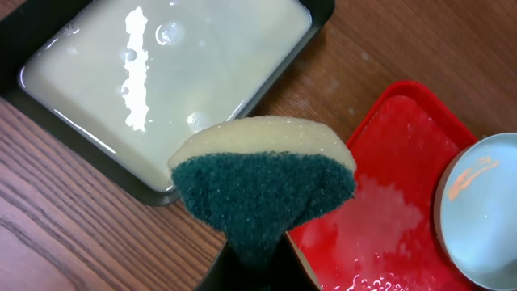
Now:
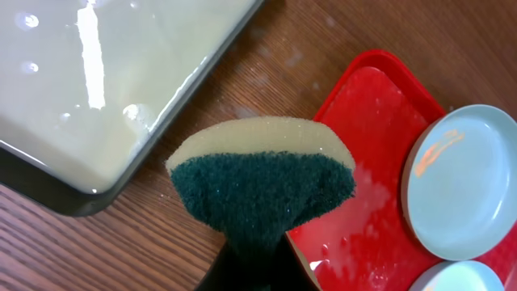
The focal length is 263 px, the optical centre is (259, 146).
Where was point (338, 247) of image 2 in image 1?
[371, 263]
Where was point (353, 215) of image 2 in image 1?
[385, 233]
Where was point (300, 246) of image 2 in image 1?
[334, 258]
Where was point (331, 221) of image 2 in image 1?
[364, 237]
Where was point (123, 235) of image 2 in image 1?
[181, 231]
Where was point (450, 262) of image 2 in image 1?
out of view
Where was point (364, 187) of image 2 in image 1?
[396, 207]
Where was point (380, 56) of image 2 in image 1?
[410, 86]
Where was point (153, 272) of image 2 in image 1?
[202, 268]
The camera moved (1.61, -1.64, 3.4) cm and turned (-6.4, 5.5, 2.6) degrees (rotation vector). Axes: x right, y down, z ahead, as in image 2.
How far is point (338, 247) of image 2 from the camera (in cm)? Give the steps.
Same point in image 1: (371, 263)
Lens distortion: small
With the camera's turn undone = (371, 263) rotated by (6.4, -5.5, -2.6) degrees = (343, 222)
Parallax in y = 222 − 247 = -25 px
Pixels from centre = 222 − 146 = 76 px
Depth = (focal length × move down − pixels from centre × move ahead) / parallax = (263 × (-1.64) − 76 × 3.4) / (-25) = (-431.32 − 258.4) / (-25) = -689.72 / (-25) = 27.6 cm
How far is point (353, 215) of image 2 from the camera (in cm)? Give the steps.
Same point in image 1: (385, 233)
Lens distortion: small
With the camera's turn undone = (385, 233) rotated by (6.4, -5.5, -2.6) degrees = (355, 194)
Parallax in y = 194 − 215 = -21 px
Pixels from centre = 194 − 146 = 48 px
Depth = (focal length × move down − pixels from centre × move ahead) / parallax = (263 × (-1.64) − 48 × 3.4) / (-21) = (-431.32 − 163.2) / (-21) = -594.52 / (-21) = 28.3 cm
